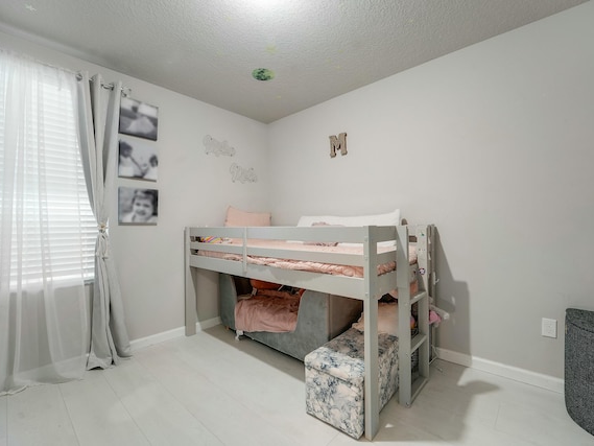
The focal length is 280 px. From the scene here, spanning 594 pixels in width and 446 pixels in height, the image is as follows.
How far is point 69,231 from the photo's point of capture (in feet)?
6.25

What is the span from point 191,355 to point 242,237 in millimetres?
1023

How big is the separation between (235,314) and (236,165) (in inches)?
60.8

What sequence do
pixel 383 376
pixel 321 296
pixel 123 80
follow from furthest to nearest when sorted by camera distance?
1. pixel 123 80
2. pixel 321 296
3. pixel 383 376

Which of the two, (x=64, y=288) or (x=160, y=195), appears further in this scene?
(x=160, y=195)

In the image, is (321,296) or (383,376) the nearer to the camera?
(383,376)

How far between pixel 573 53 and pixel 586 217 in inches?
37.2

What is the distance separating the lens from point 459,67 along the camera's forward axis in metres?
1.97

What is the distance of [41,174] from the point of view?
5.89 ft

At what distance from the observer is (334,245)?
2054 mm

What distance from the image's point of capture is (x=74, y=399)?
1.61 meters

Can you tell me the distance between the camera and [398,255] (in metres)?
1.54

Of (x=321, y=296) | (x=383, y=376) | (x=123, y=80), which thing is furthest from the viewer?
(x=123, y=80)

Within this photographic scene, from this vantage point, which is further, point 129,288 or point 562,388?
point 129,288

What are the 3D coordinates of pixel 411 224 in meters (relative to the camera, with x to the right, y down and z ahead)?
(0.91, 0.01, 2.19)

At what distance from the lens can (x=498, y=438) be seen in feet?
4.25

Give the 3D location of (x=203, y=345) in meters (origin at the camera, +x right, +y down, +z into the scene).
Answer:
(-0.79, 1.03, 2.35)

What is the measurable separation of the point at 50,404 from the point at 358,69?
2967mm

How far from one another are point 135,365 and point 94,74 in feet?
7.04

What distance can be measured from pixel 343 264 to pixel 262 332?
116cm

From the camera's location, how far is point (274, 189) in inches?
130

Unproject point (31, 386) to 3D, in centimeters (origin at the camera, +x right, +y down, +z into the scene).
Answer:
(-163, 101, 171)

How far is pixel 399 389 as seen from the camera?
1617 mm
